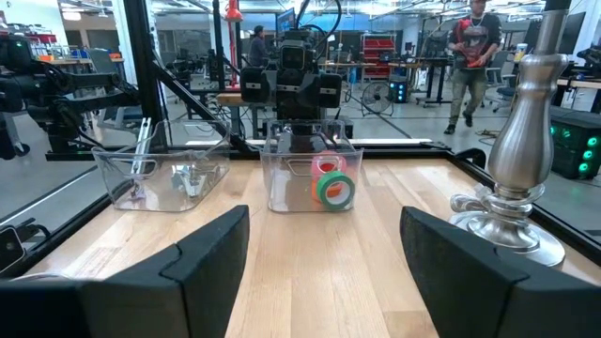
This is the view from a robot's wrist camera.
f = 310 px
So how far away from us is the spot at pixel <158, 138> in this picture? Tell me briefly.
It's 0.734 m away.

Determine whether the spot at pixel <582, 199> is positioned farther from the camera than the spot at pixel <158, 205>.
Yep

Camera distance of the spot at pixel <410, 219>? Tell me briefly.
It's about 0.098 m away.

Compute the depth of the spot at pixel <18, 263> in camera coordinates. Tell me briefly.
The depth is 0.367 m.

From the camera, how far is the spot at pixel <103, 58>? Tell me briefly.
Looks like 2.845 m.

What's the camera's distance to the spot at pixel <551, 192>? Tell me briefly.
Its depth is about 2.481 m.

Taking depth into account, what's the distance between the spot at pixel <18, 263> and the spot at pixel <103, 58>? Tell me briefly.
Around 3.114 m.

